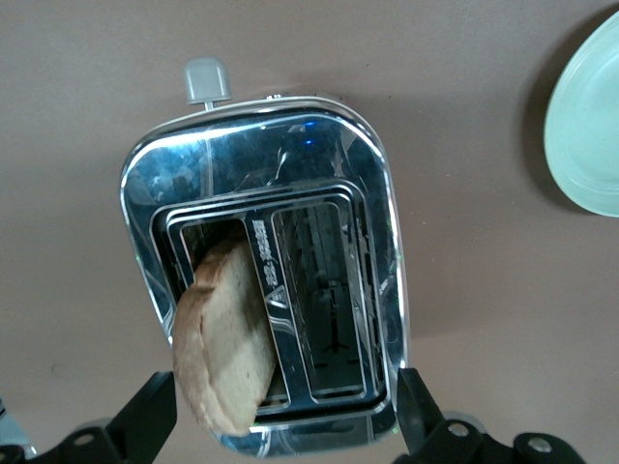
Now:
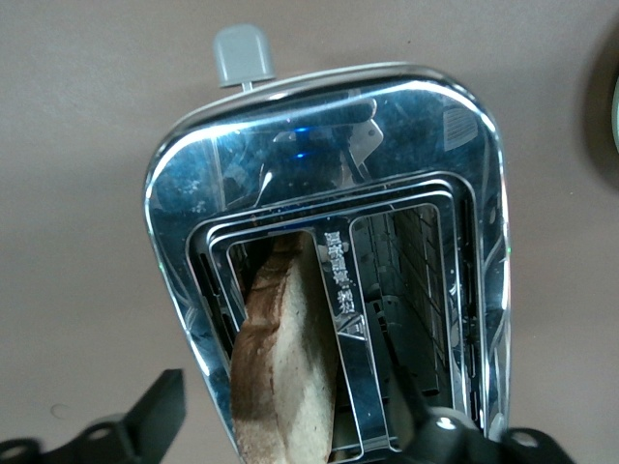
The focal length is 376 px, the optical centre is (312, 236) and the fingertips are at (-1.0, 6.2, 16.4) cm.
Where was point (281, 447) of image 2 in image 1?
[207, 377]
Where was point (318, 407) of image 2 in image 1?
[254, 361]
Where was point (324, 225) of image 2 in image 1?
[252, 215]
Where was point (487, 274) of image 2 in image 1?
[380, 260]
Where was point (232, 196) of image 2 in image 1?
[183, 190]
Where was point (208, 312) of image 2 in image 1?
[167, 277]
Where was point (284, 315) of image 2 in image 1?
[223, 282]
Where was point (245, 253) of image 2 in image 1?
[201, 235]
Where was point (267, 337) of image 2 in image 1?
[204, 296]
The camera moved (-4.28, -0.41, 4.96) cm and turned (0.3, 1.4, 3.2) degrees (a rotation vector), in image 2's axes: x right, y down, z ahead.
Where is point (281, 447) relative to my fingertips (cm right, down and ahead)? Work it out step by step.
Same point in image 1: (207, 377)
Lens distortion: small
With the camera's turn undone = (207, 377) rotated by (-0.3, -1.4, -3.2) degrees = (205, 386)
Disparity in x = 205 - 281 = -76 px
Pixels from centre = 205 - 312 = -107 px
Depth = (focal length * move right - pixels from centre * move ahead) / disparity = (376 * (-4.28) - (-107) * 4.96) / (-76) = (-1609.28 - (-530.72)) / (-76) = -1078.56 / (-76) = 14.2 cm
Right of the camera = (x - centre x) * depth / focal length = (281 - 312) * 14.2 / 376 = -1.2 cm
Down from the camera = (y - centre y) * depth / focal length = (447 - 236) * 14.2 / 376 = 8.0 cm
From the fingertips = (right, down, depth) - fingertips = (-1.2, 8.0, 14.2) - (-1.0, 6.2, 16.4) = (-0.2, 1.8, -2.2) cm
Between the fingers? maybe
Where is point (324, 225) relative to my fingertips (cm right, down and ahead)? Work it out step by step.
Same point in image 1: (252, 215)
Lens distortion: small
With the camera's turn undone = (252, 215) rotated by (-0.3, -1.4, -3.2) degrees = (242, 221)
Disparity in x = 242 - 324 = -82 px
Pixels from centre = 242 - 312 = -70 px
Depth = (focal length * move right - pixels from centre * move ahead) / disparity = (376 * (-4.28) - (-70) * 4.96) / (-82) = (-1609.28 - (-347.2)) / (-82) = -1262.08 / (-82) = 15.4 cm
Right of the camera = (x - centre x) * depth / focal length = (324 - 312) * 15.4 / 376 = 0.5 cm
Down from the camera = (y - centre y) * depth / focal length = (225 - 236) * 15.4 / 376 = -0.5 cm
From the fingertips = (right, down, depth) - fingertips = (0.5, -0.5, 15.4) - (-1.0, 6.2, 16.4) = (1.5, -6.7, -1.0) cm
Between the fingers? no
